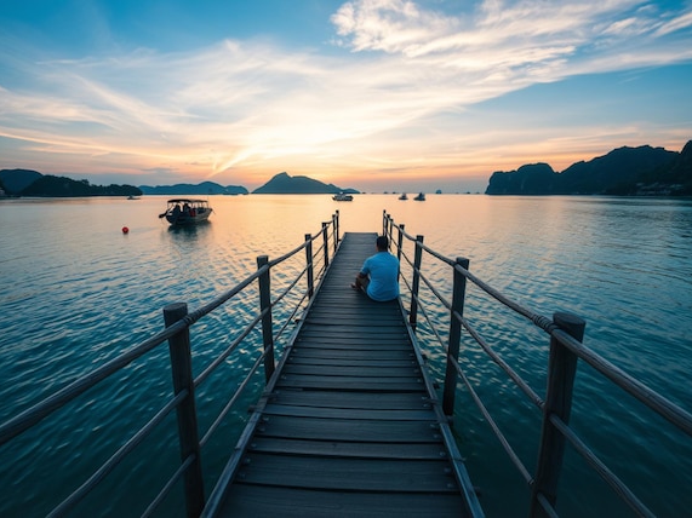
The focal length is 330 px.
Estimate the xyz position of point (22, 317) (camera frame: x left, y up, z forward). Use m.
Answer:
(11.26, -2.05, 10.91)

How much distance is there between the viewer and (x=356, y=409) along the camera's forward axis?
168 inches

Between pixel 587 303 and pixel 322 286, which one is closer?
pixel 322 286

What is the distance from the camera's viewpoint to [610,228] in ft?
122

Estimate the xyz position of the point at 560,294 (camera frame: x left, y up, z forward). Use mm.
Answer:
(-9106, -1535, 14167)

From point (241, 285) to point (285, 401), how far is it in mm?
1738

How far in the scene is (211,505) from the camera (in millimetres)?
2730

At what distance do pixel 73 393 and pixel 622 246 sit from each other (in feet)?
109

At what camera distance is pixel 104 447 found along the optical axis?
18.6 ft

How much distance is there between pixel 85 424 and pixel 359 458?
6.01 meters

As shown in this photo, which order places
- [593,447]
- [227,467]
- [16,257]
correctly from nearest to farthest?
[227,467] → [593,447] → [16,257]

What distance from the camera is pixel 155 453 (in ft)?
18.3

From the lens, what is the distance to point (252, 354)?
29.7 ft

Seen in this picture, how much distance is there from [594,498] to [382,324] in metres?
4.12

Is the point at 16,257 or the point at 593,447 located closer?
the point at 593,447

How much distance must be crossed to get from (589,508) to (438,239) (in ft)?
94.6

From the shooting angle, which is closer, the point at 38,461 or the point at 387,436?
the point at 387,436

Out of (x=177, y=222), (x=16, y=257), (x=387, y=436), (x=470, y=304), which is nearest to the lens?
(x=387, y=436)

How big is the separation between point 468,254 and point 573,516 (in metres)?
19.7

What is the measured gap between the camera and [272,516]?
2.82 m

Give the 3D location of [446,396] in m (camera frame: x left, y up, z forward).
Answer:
(-1.50, -2.08, 4.95)

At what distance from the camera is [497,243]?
91.2 feet

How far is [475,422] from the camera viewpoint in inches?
248
